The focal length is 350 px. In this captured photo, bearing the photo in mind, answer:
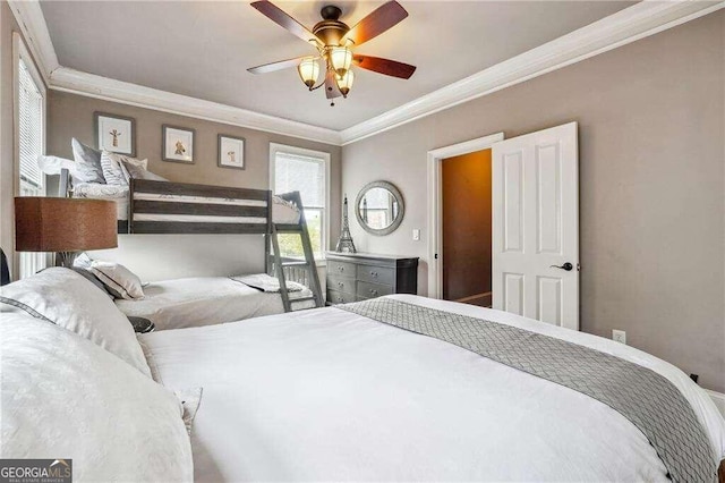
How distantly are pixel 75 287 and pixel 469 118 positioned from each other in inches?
130

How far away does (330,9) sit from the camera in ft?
7.10

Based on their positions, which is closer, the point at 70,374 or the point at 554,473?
the point at 70,374

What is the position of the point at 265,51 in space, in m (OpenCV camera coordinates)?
(-0.76, -1.49, 2.75)

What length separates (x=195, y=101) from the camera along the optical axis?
378 cm

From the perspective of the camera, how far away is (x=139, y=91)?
3463 millimetres

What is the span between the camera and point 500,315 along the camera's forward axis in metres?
1.87

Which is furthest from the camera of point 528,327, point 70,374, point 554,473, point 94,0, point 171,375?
point 94,0

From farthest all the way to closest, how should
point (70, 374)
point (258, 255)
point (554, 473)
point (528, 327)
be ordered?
point (258, 255) → point (528, 327) → point (554, 473) → point (70, 374)

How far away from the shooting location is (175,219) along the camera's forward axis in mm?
2766

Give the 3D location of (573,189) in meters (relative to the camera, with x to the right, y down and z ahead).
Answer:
(1.58, -0.38, 2.60)

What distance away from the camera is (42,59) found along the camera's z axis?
8.93 feet

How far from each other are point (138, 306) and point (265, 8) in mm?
2205

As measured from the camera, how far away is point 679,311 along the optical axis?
221 cm

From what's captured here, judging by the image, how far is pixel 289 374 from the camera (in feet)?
3.64

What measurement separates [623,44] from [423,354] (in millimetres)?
2630

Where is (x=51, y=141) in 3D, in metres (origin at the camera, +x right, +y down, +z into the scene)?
(-2.80, -0.90, 3.14)

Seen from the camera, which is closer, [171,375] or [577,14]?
[171,375]

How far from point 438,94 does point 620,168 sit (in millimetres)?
1785

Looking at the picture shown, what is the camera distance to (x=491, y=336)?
1.49 metres

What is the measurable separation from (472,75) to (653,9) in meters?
1.28

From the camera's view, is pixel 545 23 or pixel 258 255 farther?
pixel 258 255

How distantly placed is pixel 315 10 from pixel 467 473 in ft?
8.20
